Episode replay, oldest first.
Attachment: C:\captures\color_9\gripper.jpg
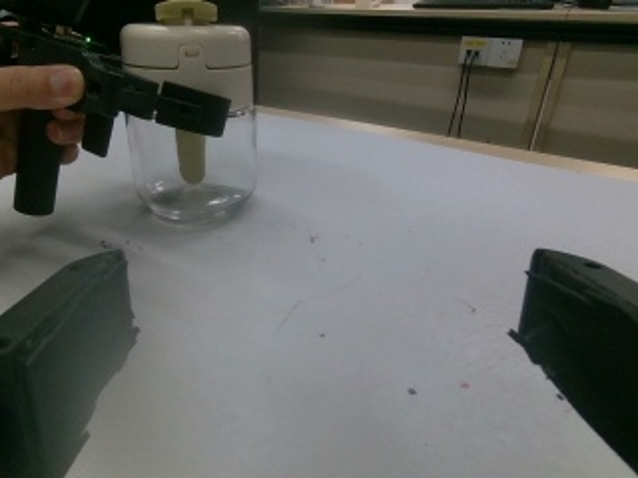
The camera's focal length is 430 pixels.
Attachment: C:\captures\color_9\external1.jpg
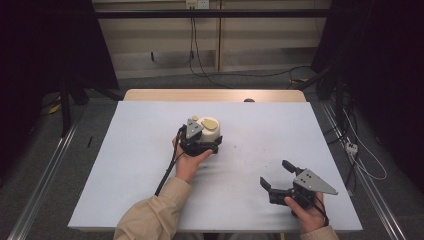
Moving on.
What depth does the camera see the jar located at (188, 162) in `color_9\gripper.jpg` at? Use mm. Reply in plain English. Around 258 mm.
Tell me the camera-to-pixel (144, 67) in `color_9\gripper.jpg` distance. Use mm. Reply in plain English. It's roughly 233 mm from the lens.
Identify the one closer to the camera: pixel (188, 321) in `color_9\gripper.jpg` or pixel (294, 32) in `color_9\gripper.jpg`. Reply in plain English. Pixel (188, 321) in `color_9\gripper.jpg`, it seems.
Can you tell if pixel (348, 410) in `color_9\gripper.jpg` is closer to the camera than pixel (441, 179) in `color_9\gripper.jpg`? Yes
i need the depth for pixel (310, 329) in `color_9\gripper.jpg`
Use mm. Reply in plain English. 203 mm from the camera.
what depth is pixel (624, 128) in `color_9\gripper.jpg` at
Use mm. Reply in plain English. Estimated at 1303 mm.
